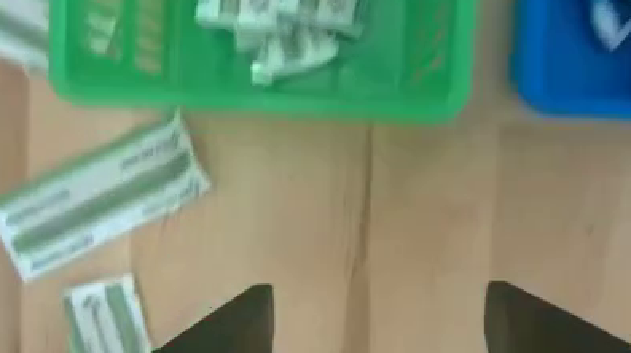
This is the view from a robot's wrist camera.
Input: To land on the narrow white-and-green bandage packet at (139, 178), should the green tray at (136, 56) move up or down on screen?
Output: down
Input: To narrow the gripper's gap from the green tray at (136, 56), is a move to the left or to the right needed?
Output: left
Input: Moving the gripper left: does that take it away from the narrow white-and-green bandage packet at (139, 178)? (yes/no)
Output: no
